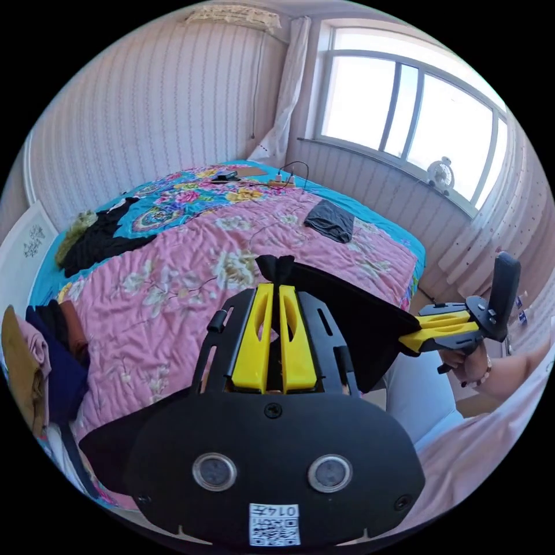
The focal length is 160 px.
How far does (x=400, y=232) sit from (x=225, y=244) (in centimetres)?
116.6

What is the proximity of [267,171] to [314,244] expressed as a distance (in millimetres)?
1284

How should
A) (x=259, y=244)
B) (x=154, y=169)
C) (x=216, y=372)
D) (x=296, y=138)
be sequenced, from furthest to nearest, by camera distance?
(x=296, y=138) > (x=154, y=169) > (x=259, y=244) > (x=216, y=372)

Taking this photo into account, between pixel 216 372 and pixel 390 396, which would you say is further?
pixel 390 396

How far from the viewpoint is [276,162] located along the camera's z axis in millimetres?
1977

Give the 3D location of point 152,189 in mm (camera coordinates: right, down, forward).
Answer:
(-1268, -931, 1157)

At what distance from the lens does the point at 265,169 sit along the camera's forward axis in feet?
5.11

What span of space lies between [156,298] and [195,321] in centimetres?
19.3

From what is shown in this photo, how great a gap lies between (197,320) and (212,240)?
1.253 feet

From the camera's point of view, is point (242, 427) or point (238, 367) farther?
point (238, 367)

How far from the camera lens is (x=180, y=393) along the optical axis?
30.5cm

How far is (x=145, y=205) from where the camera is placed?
937 mm

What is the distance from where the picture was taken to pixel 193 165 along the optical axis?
1579mm

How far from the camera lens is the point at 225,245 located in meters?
0.68

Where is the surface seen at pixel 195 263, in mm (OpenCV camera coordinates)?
(-339, -77, 599)

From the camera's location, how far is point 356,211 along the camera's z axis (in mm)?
1041

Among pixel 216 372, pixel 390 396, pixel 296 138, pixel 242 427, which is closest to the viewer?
pixel 242 427

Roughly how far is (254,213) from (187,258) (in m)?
0.45

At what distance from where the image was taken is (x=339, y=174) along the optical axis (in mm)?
1639

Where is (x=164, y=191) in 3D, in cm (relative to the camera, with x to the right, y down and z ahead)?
(-103.7, -81.6, 109.9)

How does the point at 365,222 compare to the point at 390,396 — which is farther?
the point at 365,222

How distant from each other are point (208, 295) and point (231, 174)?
1.34 m

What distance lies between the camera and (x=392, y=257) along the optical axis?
76.7 centimetres
